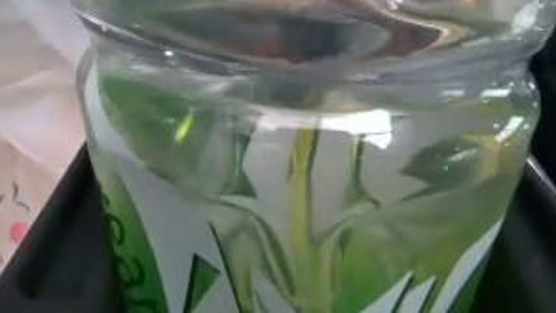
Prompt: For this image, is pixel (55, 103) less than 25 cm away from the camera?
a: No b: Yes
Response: a

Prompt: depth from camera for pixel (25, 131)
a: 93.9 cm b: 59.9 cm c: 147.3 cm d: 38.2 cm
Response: d

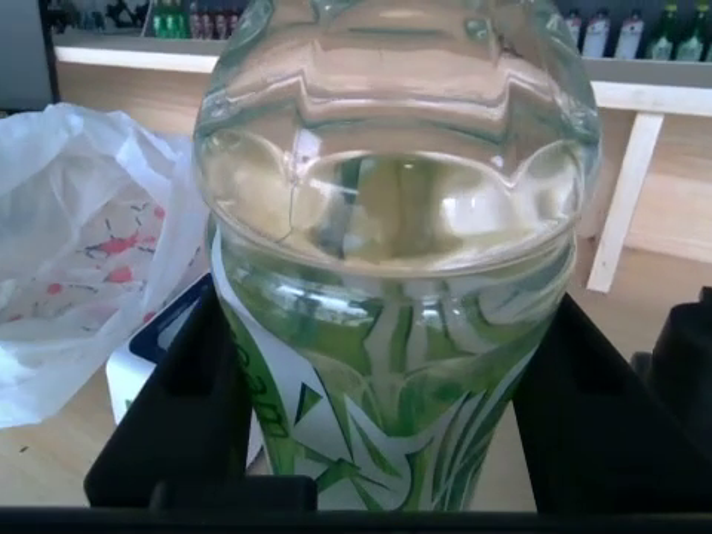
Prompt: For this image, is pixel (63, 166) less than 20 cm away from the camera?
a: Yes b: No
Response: b

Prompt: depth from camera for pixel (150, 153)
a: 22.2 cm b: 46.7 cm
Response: b

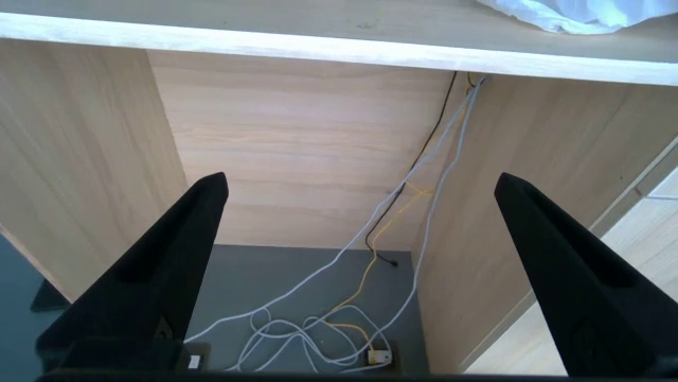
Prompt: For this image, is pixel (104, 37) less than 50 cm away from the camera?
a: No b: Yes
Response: b

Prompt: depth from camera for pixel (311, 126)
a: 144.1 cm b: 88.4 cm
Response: b

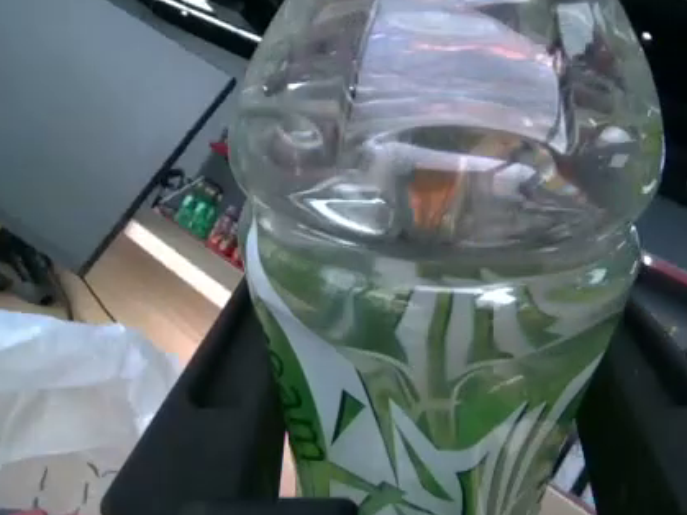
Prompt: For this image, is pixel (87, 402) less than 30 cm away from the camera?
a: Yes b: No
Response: b

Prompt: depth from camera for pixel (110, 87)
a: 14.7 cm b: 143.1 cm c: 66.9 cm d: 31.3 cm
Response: c

